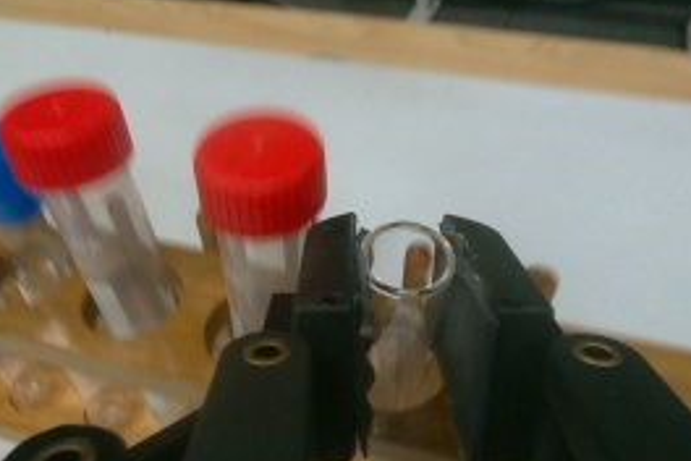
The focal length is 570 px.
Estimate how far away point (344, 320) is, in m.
0.074
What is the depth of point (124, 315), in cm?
12.1
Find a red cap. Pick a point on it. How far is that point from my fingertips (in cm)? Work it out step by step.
Where the fingertips would meet: at (386, 268), depth ≈ 11.2 cm
Red cap: at (260, 168), depth ≈ 7.3 cm
Ahead = object depth - fingertip depth = 7.3 - 11.2 = -3.9 cm
Right of the fingertips ≈ -1.9 cm
Down from the fingertips ≈ -1.5 cm
Straight-line distance = √(ahead² + right² + down²) = √((-3.9)² + (-1.9)² + (-1.5)²) = 4.6 cm
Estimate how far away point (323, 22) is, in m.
0.436
